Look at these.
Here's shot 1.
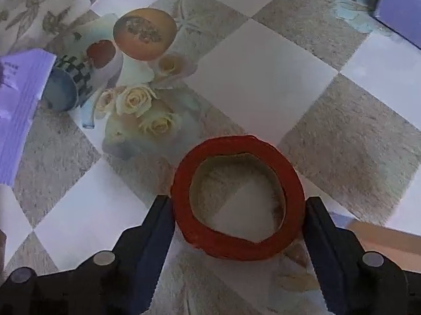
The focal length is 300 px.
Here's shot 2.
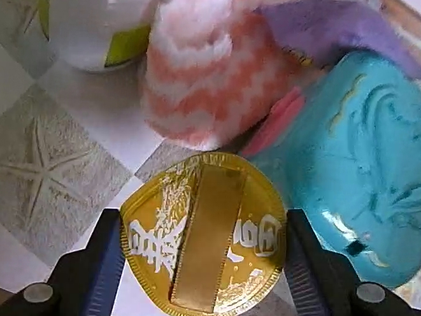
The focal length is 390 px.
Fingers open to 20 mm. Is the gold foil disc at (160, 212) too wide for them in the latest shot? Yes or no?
Yes.

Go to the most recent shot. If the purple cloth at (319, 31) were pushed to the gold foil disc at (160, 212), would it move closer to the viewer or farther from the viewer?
Closer.

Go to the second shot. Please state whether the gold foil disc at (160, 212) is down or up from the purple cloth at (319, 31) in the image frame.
Down.

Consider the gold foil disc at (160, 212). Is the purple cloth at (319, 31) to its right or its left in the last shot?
Right.

